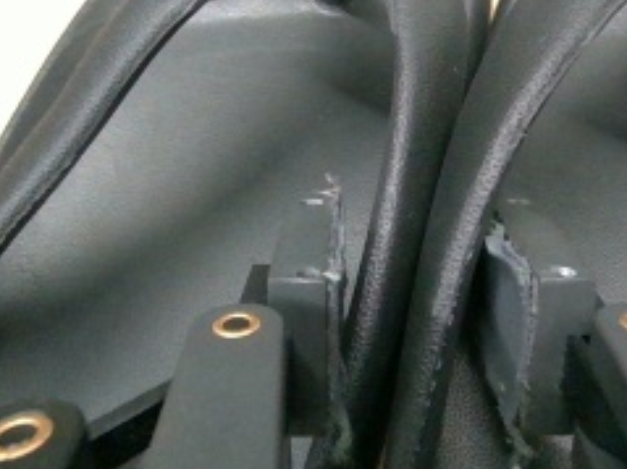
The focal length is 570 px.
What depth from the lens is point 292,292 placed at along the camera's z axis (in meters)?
0.075

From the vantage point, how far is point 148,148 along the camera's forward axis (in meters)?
0.179

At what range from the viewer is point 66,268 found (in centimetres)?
17.0

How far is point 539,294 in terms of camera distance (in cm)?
7.2

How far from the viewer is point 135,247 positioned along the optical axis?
168mm

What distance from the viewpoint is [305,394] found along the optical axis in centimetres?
7.8

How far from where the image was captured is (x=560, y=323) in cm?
7.3

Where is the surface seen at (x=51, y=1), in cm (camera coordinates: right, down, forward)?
(-10.2, -9.1, 22.6)

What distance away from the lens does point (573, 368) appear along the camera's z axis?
0.238ft

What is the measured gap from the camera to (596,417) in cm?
6.8
